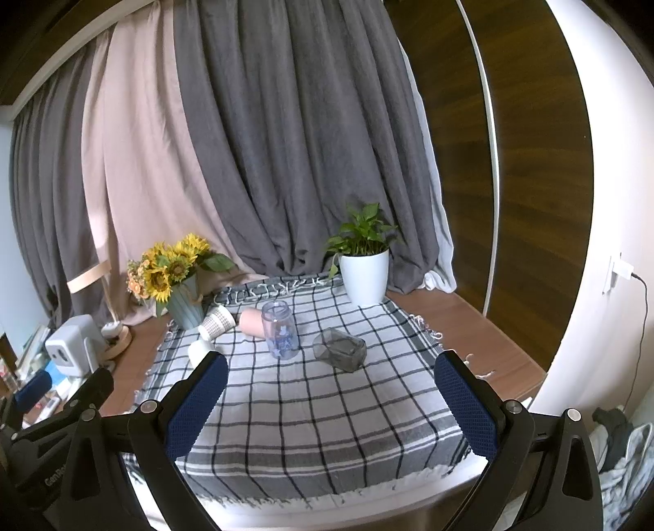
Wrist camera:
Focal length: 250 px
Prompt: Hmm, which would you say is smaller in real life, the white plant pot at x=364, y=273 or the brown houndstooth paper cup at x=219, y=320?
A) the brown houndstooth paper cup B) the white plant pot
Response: A) the brown houndstooth paper cup

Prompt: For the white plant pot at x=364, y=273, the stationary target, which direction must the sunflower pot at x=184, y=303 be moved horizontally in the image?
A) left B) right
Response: B) right

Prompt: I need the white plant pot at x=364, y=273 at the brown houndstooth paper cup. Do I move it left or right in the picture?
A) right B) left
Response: B) left

